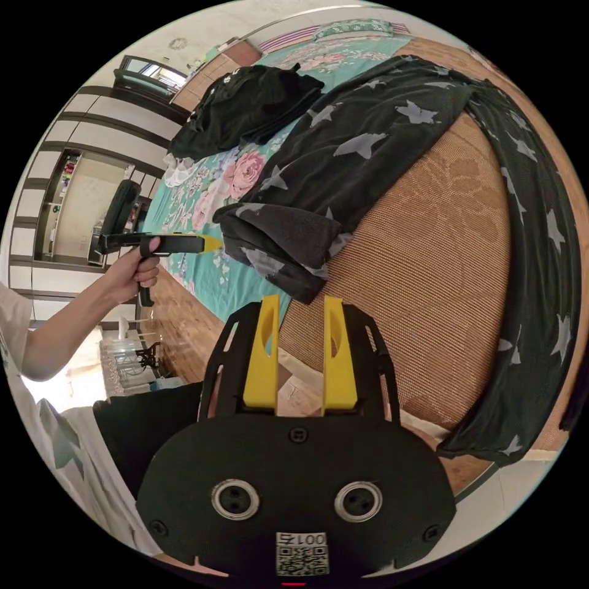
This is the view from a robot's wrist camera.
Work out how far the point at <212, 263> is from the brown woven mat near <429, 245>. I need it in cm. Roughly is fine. The segment joining the point at <212, 263> and the brown woven mat near <429, 245> has a length of 34 cm.
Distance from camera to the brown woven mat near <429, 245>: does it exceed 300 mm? No.
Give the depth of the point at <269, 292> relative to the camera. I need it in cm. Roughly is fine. The camera is separated from the point at <269, 292> by 23 cm.
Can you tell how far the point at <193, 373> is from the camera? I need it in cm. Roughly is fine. From the lens, the point at <193, 373> is about 140 cm away.
